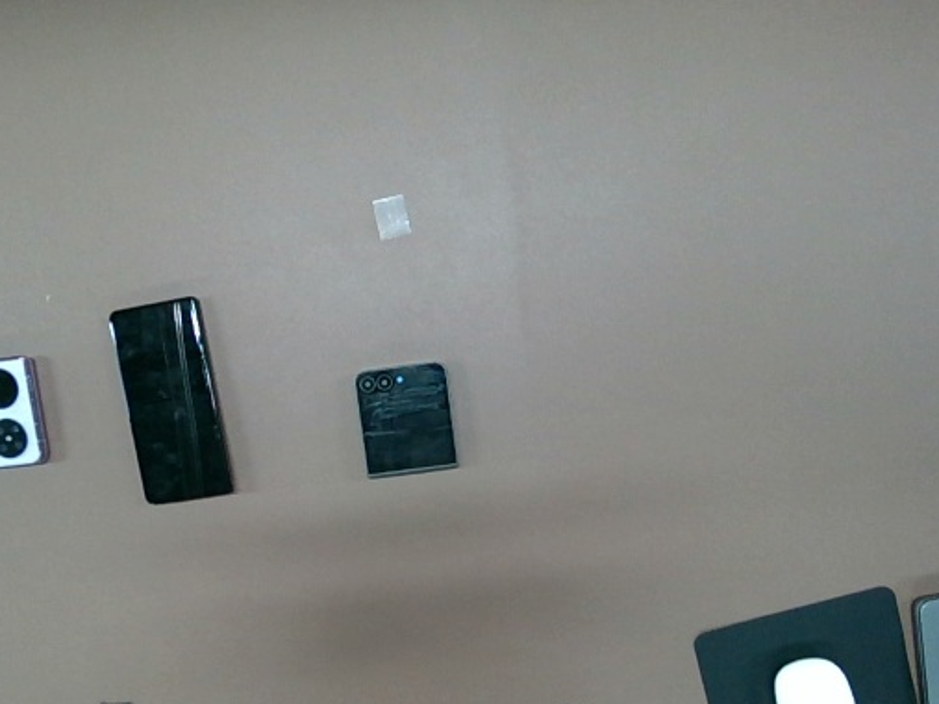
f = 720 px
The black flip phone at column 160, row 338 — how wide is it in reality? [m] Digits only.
0.073
